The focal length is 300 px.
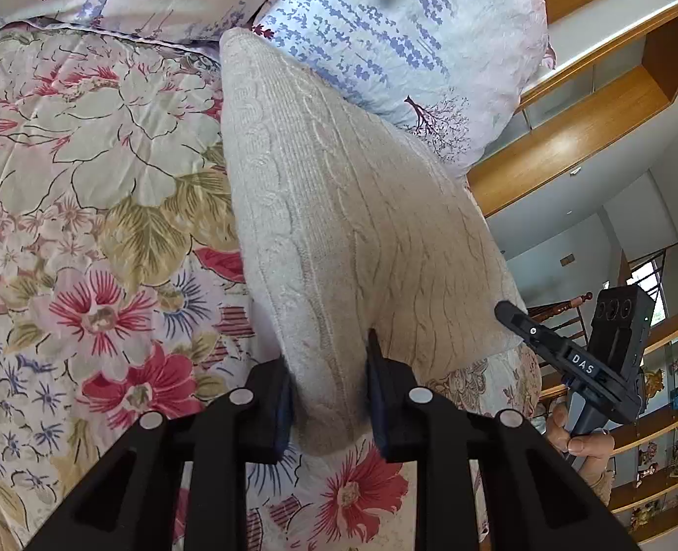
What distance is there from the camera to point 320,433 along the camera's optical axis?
9.5 centimetres

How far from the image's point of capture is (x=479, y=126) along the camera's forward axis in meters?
0.33

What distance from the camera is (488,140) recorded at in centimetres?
36.5

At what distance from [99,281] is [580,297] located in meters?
4.40

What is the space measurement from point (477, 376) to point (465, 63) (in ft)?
1.07

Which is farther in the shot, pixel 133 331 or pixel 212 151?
pixel 212 151

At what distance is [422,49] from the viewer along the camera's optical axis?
0.713 feet

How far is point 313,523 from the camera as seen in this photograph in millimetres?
102

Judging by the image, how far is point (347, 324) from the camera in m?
0.10

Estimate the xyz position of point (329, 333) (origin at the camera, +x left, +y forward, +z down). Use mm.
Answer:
(3, 99, 19)

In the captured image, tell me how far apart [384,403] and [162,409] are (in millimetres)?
77

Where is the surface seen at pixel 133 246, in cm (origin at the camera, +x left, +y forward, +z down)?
(8.2, 10.0, -1.1)

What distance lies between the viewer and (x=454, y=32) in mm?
213

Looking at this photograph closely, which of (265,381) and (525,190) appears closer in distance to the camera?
(265,381)

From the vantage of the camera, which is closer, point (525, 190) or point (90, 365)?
point (90, 365)

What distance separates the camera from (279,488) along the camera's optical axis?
0.10 metres

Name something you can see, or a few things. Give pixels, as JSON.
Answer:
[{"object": "cream cable-knit sweater", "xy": [343, 221]}]
